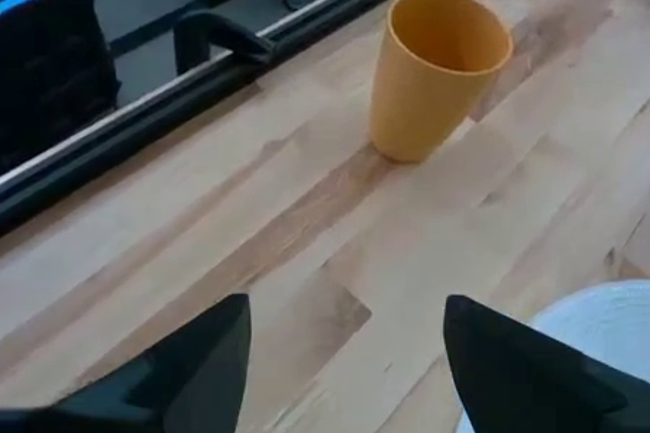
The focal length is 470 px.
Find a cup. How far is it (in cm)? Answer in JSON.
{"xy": [448, 44], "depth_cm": 32.6}
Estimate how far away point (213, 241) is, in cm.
31.0
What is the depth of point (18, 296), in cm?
27.8
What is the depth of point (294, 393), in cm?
27.1
